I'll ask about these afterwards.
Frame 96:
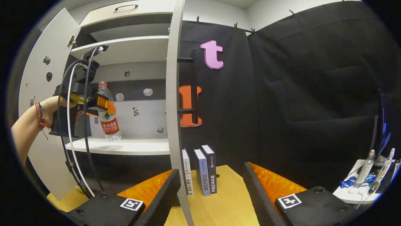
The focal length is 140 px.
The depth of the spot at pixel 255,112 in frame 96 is 105 centimetres.
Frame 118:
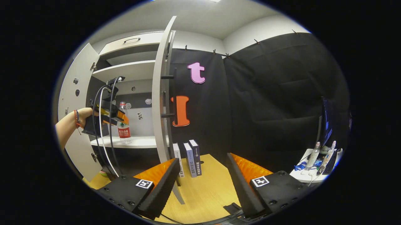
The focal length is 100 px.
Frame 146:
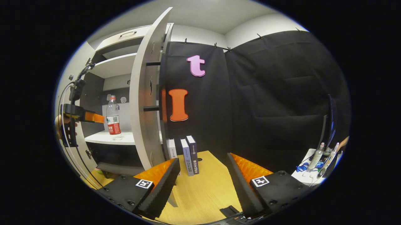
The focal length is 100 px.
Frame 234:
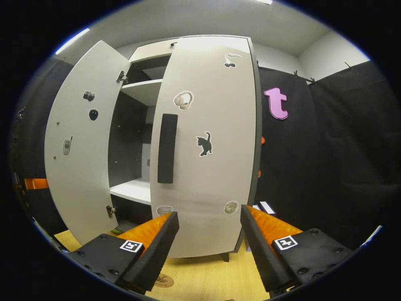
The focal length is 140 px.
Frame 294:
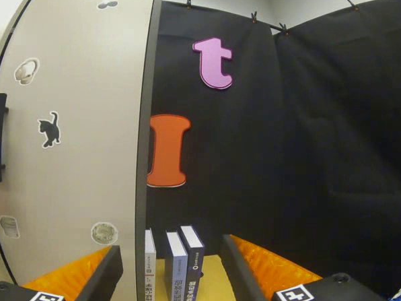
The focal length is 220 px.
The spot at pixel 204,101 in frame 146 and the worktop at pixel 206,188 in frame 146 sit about 81 centimetres from each other.
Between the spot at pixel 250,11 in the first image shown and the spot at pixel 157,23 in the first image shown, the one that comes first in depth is the spot at pixel 157,23 in the first image shown.
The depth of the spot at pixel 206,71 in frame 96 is 99 centimetres.
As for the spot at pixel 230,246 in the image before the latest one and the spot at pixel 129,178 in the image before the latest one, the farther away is the spot at pixel 129,178 in the image before the latest one.
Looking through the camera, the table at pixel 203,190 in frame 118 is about 42 centimetres away.
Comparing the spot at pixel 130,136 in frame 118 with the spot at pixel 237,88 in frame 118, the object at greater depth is the spot at pixel 237,88 in frame 118.
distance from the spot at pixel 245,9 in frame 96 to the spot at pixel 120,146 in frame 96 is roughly 267 centimetres
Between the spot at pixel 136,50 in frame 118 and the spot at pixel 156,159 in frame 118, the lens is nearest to the spot at pixel 136,50 in frame 118.
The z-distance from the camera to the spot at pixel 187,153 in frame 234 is 35 centimetres.
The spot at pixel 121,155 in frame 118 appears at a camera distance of 56 centimetres.
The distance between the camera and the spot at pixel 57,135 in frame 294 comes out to 28 centimetres.
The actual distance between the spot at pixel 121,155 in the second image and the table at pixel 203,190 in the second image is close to 68 centimetres.
